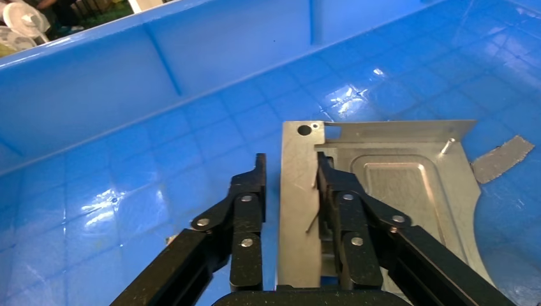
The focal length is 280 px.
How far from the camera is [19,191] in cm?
26.6

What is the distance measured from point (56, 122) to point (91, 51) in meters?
0.086

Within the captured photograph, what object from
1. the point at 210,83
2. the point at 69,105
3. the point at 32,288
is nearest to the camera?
the point at 32,288

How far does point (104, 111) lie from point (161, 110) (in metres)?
0.055

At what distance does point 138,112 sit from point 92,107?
42 millimetres

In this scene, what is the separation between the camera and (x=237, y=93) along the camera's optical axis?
1.023 feet

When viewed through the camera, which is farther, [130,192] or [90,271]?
[130,192]

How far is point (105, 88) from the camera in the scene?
263 millimetres

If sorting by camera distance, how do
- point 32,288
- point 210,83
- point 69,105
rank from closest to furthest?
point 32,288 < point 69,105 < point 210,83

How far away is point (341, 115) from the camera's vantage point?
274 mm

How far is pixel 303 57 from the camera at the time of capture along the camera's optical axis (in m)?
0.337

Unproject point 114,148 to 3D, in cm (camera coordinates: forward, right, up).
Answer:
(28.3, -16.1, 0.8)

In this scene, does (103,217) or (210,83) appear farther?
(210,83)

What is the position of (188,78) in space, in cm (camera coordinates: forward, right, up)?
(29.4, -8.8, 8.3)

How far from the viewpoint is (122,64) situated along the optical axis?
25.3 centimetres

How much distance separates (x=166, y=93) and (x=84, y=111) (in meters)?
0.079

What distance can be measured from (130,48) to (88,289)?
19.9cm

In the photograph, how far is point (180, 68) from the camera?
0.924 ft

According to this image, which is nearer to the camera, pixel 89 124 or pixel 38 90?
pixel 38 90

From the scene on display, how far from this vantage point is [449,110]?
0.866 ft

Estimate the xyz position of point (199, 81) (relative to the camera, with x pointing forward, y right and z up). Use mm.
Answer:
(302, -78, 81)

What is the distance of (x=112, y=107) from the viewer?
11.00 inches

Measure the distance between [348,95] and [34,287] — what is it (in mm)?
317
